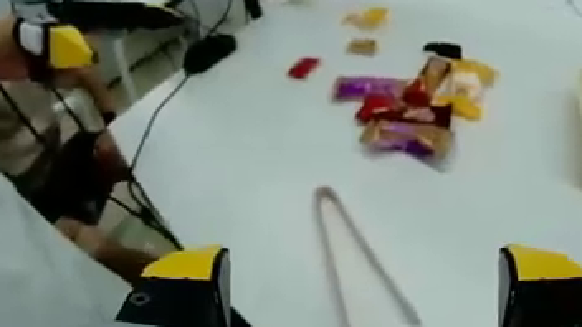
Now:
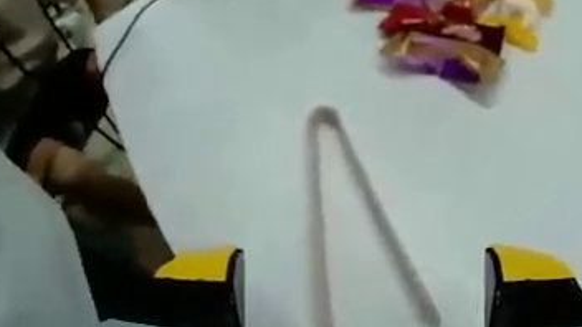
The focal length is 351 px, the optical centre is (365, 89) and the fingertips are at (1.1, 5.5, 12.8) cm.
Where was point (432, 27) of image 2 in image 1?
[396, 113]
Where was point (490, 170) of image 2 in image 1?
[448, 219]
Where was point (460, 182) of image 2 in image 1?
[427, 230]
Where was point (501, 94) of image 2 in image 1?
[453, 162]
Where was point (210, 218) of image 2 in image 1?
[252, 278]
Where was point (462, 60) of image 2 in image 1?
[419, 140]
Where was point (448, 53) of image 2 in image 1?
[409, 136]
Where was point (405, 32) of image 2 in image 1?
[376, 120]
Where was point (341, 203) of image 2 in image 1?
[347, 258]
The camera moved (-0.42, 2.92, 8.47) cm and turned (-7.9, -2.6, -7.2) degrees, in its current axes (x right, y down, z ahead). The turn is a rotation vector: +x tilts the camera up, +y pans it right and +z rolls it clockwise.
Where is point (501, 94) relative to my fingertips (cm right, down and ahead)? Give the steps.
Match in image 1: (453, 162)
Lens distortion: too large to triangulate
Depth by eye ≈ 22.4 cm
Right of the camera ≈ 9.2 cm
Down from the camera ≈ 0.3 cm
From the fingertips = (right, down, depth) - fingertips = (9.2, 0.3, 22.4) - (1.1, 5.5, 12.8) = (8.1, -5.2, 9.6) cm
Between the fingers? no
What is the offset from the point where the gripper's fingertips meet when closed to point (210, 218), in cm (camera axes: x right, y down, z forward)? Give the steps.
Match in image 1: (252, 278)
Lens distortion: too large to triangulate
Depth by eye ≈ 18.0 cm
Right of the camera ≈ -9.0 cm
Down from the camera ≈ 7.5 cm
From the fingertips = (right, down, depth) - fingertips = (-9.0, 7.5, 18.0) - (1.1, 5.5, 12.8) = (-10.1, 2.0, 5.2) cm
Between the fingers? no
